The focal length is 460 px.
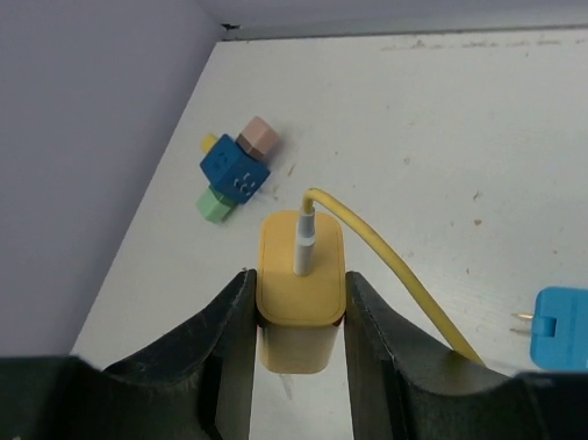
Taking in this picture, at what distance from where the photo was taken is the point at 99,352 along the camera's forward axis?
716 millimetres

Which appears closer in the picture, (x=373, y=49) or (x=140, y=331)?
(x=373, y=49)

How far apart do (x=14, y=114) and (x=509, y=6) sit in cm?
65.8

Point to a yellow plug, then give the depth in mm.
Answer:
(300, 273), 138 mm

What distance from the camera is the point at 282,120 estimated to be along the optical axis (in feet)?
2.099

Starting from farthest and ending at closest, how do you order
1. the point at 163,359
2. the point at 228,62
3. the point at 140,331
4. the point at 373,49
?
1. the point at 228,62
2. the point at 140,331
3. the point at 373,49
4. the point at 163,359

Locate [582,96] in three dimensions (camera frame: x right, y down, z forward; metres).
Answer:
(0.259, -0.110, 0.401)

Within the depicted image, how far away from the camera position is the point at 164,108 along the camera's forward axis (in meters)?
0.817

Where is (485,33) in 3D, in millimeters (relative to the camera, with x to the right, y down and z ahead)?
(206, -202, 488)

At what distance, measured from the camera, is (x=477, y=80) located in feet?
1.549

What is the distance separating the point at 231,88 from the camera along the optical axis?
0.743m

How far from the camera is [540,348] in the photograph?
340 millimetres

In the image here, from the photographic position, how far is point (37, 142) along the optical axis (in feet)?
2.255

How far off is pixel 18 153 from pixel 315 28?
47.3 cm

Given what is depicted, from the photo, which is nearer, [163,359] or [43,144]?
[163,359]

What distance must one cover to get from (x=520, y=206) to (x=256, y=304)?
0.357 meters

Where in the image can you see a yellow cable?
(396, 266)

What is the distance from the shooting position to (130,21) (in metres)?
0.742

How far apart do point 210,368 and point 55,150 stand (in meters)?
0.734
